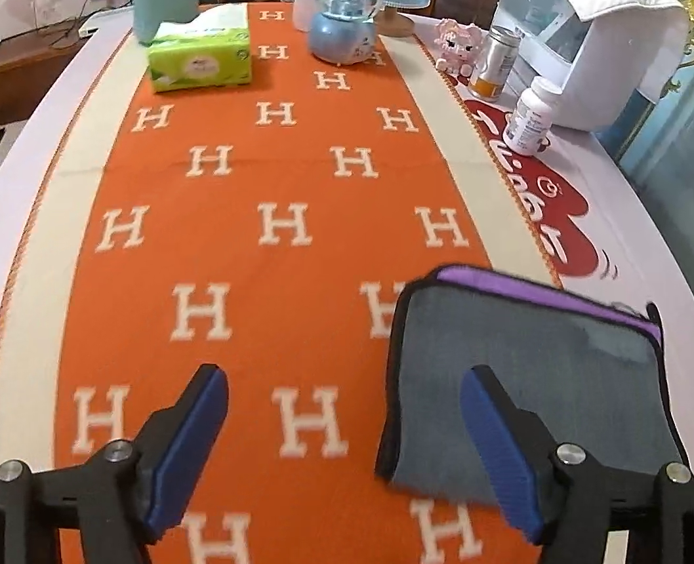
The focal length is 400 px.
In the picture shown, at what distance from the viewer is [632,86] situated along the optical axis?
456 mm

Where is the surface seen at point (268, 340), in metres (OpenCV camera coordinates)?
(-0.058, 0.043, 0.293)

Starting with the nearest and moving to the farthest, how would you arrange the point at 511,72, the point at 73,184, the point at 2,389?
the point at 2,389
the point at 73,184
the point at 511,72

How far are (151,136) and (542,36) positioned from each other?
0.560 meters

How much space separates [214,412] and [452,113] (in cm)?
51.5

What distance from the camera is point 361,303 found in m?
0.322

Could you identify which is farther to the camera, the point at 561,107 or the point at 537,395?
the point at 561,107

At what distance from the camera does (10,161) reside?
1.157 ft

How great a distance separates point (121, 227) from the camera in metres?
0.326

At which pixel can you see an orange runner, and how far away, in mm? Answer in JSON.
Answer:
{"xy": [277, 284], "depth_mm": 320}

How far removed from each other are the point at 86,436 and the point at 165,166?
273mm

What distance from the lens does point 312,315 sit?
0.310 metres

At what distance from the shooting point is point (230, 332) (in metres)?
0.291

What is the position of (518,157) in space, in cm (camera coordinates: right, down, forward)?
(22.5, -16.0, 47.6)

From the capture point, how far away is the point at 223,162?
387 mm

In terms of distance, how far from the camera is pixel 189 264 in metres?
0.317

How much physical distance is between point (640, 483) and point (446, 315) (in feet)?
0.810

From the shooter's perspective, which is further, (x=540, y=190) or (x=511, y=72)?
(x=511, y=72)
